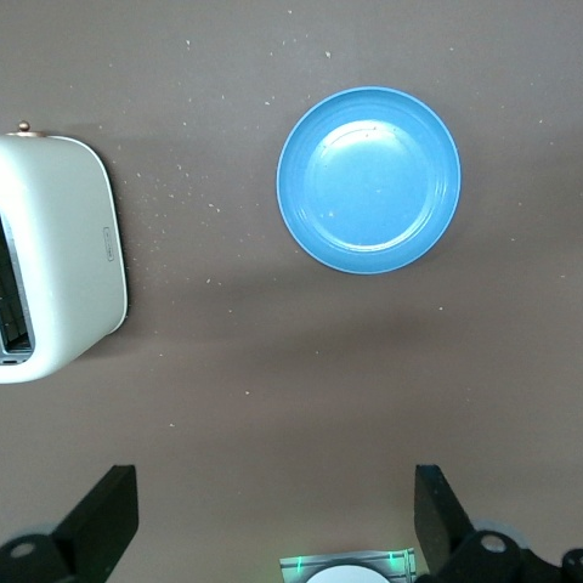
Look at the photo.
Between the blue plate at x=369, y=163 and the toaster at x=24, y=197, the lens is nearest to the toaster.
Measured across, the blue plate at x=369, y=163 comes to 198 mm.
